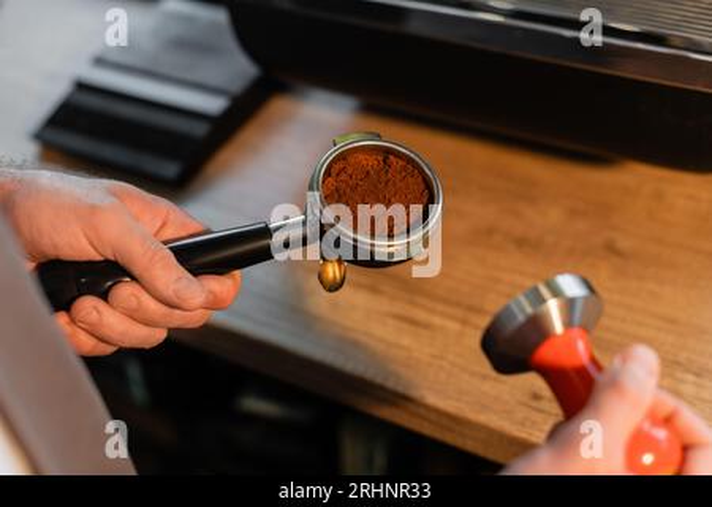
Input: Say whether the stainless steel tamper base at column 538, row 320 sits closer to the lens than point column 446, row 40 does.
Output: Yep
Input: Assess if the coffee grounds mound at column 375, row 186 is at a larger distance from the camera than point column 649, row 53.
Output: Nope
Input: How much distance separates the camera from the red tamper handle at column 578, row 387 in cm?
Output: 60.7 centimetres
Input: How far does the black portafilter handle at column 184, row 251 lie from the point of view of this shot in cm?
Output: 67.3 centimetres
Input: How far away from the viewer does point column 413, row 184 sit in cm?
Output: 62.3 centimetres
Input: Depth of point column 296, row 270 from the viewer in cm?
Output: 81.8 centimetres
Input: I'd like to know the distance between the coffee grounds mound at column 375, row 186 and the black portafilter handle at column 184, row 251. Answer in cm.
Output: 11.8 centimetres
